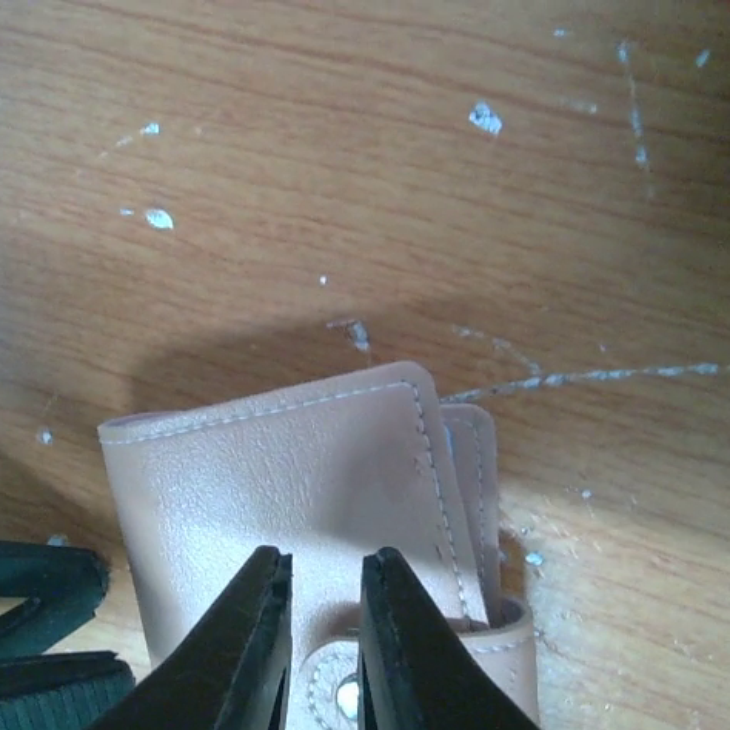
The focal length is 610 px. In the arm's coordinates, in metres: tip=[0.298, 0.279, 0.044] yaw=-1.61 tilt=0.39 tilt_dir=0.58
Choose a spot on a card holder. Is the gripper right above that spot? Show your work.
Card holder: pixel (328, 470)
Going straight down, the gripper lands at: (348, 538)
Gap right in the image ≈ -0.003 m
Gap up in the image ≈ 0.012 m
Image right, in the arm's axes = (cos(yaw), sin(yaw)) = (cos(-1.61), sin(-1.61)) = (-0.039, -0.999)
Image up, in the arm's axes = (-sin(yaw), cos(yaw)) = (0.999, -0.039)
Move = gap right * image right + gap up * image up = -0.003 * (-0.039, -0.999) + 0.012 * (0.999, -0.039) = (0.012, 0.003) m
Goal = tip + move = (0.298, 0.279) + (0.012, 0.003) = (0.310, 0.282) m
Length of the move = sqrt(0.012^2 + 0.003^2) = 0.012 m
Lined up (within 0.02 m)? 0.012 < 0.02, so yes
